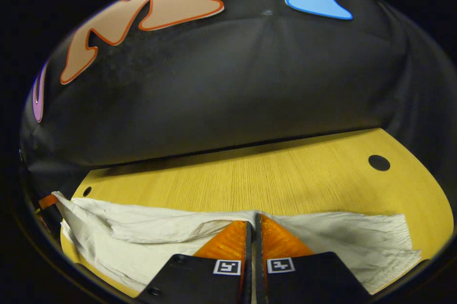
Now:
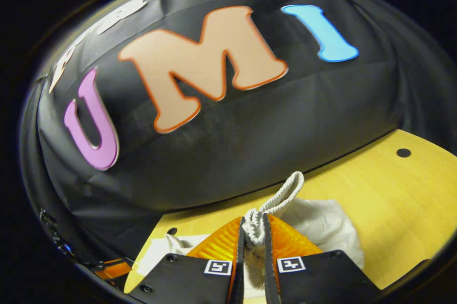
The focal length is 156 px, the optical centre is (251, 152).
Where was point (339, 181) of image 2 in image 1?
[261, 175]
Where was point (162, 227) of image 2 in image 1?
[84, 185]
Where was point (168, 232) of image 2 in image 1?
[85, 191]
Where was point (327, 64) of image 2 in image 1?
[294, 12]
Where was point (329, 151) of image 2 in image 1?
[260, 127]
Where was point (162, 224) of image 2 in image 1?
[86, 181]
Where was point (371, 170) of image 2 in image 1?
[317, 171]
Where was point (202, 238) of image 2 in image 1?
[100, 204]
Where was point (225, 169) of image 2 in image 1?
[121, 127]
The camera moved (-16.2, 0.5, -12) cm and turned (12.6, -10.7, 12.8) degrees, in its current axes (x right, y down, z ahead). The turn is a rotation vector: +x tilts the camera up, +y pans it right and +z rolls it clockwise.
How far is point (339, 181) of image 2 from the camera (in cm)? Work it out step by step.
Match in image 1: (261, 175)
Lens distortion: too large to triangulate
Depth ≈ 38.5 cm
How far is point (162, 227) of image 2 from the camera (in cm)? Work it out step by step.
Match in image 1: (84, 185)
Lens distortion: too large to triangulate
Depth ≈ 47.7 cm
